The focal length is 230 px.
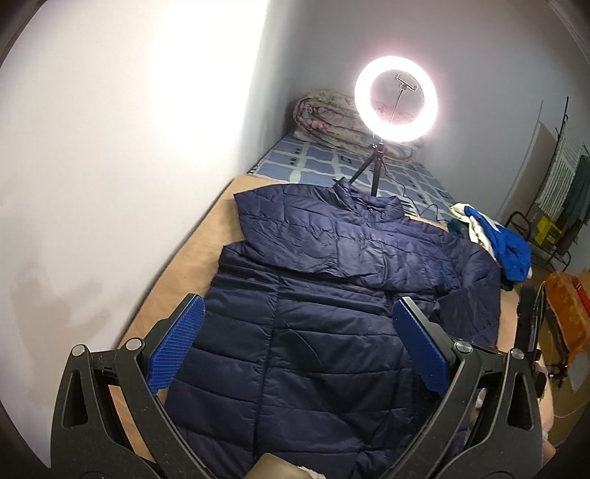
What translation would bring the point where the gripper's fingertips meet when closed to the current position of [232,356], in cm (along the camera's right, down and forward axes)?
(-7.5, 11.3, 10.7)

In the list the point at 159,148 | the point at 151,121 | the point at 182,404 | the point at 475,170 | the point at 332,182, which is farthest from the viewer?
the point at 475,170

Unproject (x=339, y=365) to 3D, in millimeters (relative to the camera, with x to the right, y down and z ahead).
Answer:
(53, 161, 241)

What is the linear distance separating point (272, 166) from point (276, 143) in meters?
0.370

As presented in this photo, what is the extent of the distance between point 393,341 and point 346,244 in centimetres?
23.4

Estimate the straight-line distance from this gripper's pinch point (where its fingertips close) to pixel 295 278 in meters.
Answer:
0.231

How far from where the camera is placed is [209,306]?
0.923ft

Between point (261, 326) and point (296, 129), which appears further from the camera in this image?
point (296, 129)

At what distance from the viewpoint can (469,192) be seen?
155.0 cm

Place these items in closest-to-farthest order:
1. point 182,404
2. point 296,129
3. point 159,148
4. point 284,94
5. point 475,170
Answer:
point 182,404 → point 159,148 → point 284,94 → point 296,129 → point 475,170

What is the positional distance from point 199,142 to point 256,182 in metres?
0.246

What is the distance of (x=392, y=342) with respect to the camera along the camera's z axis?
0.855ft

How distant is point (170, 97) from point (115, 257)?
226mm

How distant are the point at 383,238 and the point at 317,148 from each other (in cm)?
72.1

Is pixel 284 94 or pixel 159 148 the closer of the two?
pixel 159 148

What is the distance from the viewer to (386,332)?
27.8cm

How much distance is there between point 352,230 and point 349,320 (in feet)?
0.825

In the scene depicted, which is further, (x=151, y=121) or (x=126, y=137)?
(x=151, y=121)

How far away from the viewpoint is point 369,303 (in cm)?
34.3

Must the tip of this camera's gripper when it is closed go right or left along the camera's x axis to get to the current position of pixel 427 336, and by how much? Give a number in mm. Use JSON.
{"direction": "right", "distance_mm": 52}

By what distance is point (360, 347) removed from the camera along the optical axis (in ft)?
0.850

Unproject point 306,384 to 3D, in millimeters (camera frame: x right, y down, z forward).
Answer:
(14, 177, 226)

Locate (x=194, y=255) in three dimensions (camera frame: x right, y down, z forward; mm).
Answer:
(-173, 37, 365)

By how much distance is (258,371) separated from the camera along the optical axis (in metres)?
0.229

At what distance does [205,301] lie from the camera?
287mm

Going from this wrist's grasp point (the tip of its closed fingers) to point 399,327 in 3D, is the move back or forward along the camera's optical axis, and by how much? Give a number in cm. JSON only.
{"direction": "back", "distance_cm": 3.5}

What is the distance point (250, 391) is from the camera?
206 millimetres
